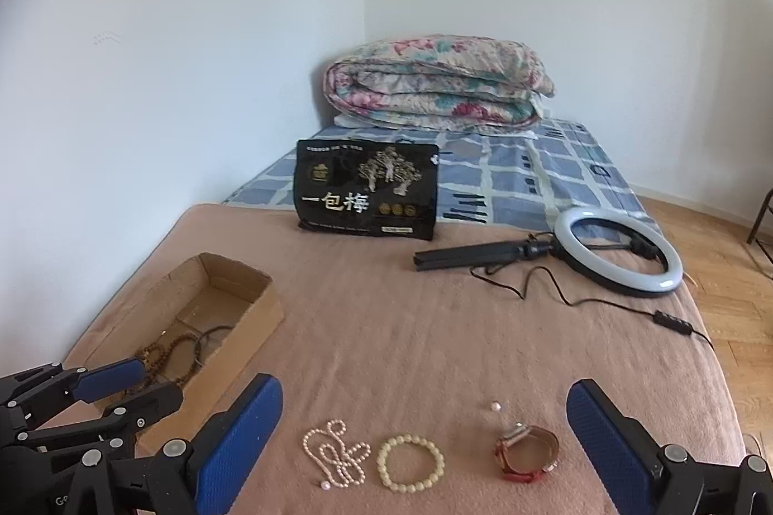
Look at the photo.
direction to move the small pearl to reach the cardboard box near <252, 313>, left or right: left
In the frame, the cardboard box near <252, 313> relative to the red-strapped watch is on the left.
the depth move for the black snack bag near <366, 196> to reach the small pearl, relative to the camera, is closer
